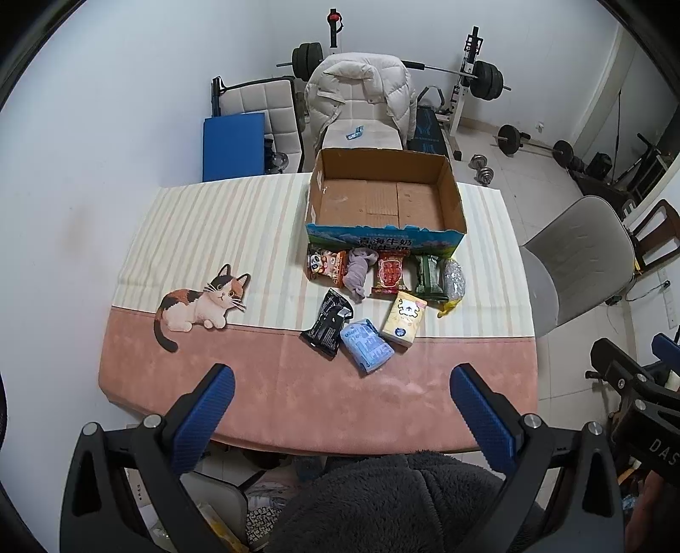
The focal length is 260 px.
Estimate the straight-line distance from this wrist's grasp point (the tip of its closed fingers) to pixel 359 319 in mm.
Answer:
359

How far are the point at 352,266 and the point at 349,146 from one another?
0.852m

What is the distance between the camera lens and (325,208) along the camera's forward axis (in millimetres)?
590

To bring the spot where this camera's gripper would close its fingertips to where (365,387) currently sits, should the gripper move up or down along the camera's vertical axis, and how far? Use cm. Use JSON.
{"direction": "down", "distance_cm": 14.1}

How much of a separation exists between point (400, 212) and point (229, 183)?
47.6 cm

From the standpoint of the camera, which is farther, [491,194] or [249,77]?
[249,77]

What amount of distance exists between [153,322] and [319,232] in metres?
0.436

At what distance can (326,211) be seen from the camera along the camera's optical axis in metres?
0.586

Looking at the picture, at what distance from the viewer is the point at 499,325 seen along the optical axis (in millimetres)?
474

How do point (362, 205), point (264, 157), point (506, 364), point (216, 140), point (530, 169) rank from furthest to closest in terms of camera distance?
1. point (530, 169)
2. point (264, 157)
3. point (216, 140)
4. point (362, 205)
5. point (506, 364)

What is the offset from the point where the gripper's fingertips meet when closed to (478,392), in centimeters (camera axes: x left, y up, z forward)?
(-5.4, -0.6, -4.4)

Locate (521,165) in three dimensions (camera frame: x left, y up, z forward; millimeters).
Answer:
(-1478, 1009, 1620)

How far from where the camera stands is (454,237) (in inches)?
17.91

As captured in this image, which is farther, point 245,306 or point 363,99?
point 363,99

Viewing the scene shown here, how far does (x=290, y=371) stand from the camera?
45.1 centimetres

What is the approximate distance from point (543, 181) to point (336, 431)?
2336 millimetres

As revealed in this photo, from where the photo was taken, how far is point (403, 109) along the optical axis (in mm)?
1063

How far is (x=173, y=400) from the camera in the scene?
419 millimetres

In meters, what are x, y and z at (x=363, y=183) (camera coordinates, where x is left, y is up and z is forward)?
(-0.052, 0.261, 0.621)

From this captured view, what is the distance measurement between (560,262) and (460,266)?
60.0 centimetres

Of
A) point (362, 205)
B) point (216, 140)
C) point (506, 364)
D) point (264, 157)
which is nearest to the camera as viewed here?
point (506, 364)

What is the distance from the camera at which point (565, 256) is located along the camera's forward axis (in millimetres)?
698

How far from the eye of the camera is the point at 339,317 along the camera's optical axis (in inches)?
18.47

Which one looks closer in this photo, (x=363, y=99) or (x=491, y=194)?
(x=491, y=194)

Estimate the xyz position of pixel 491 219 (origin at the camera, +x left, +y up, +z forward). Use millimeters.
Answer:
(-383, 175, 581)

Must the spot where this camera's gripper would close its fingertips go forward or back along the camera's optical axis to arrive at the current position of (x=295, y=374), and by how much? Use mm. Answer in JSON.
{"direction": "forward", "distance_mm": 318}

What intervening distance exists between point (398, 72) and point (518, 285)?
3.653ft
